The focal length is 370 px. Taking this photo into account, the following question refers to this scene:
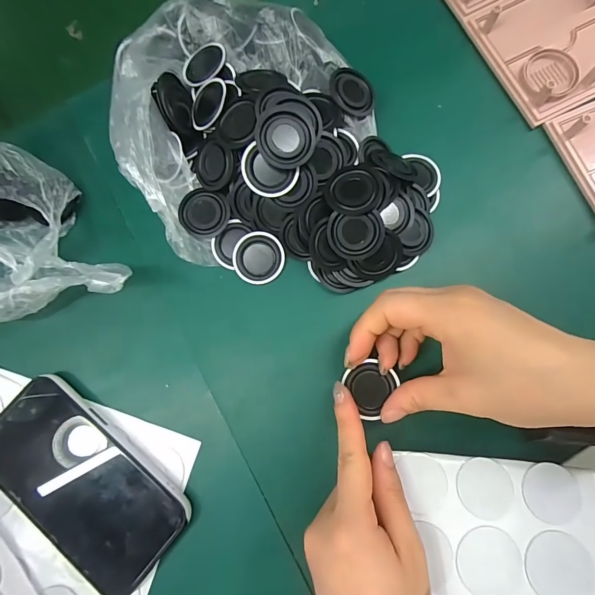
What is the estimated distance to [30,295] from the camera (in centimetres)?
25.4

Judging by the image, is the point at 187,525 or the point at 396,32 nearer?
the point at 187,525

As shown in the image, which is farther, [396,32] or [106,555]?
[396,32]

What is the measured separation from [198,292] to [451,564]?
0.243 m

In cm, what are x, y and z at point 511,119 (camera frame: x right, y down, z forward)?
(17.0, -14.1, 29.4)

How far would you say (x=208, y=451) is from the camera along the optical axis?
0.867ft

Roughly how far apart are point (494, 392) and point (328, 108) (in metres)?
0.218

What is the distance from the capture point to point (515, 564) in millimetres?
225

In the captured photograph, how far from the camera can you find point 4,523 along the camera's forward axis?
25.8 cm

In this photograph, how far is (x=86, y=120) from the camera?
326 millimetres

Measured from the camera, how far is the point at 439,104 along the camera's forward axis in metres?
0.304

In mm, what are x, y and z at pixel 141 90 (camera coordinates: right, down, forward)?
(-112, -149, 267)

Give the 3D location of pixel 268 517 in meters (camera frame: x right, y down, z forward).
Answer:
(-0.020, 0.151, 0.256)

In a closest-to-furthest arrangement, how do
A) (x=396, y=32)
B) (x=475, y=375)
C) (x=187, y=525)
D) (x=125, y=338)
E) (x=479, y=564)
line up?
(x=475, y=375), (x=479, y=564), (x=187, y=525), (x=125, y=338), (x=396, y=32)

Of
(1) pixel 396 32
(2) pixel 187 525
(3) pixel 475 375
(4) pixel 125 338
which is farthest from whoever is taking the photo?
(1) pixel 396 32

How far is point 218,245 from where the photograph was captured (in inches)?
11.20

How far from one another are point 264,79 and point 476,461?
304 millimetres

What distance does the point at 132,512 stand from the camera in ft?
0.810

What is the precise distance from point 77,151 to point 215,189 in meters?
0.130

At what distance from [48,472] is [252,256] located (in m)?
0.204

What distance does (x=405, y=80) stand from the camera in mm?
315

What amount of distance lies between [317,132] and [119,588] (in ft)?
1.071
